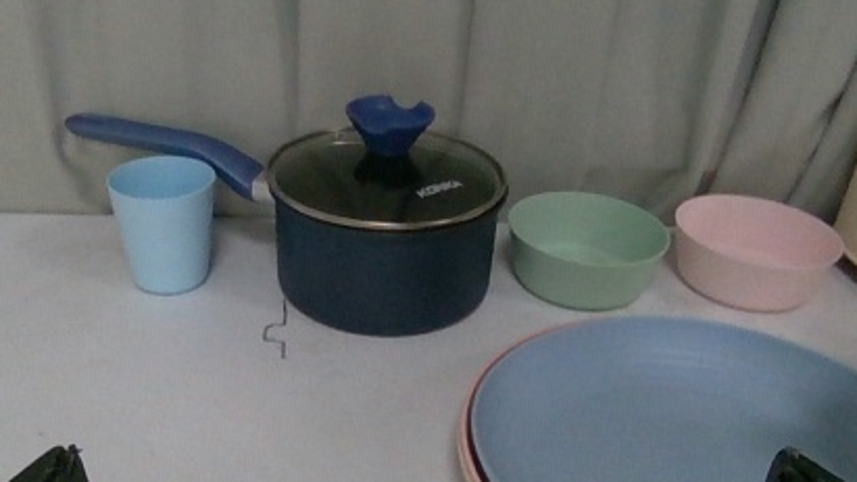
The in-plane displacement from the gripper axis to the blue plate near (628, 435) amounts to 16.1 cm right and 24.5 cm down.
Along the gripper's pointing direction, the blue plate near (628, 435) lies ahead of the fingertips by 29.0 cm.
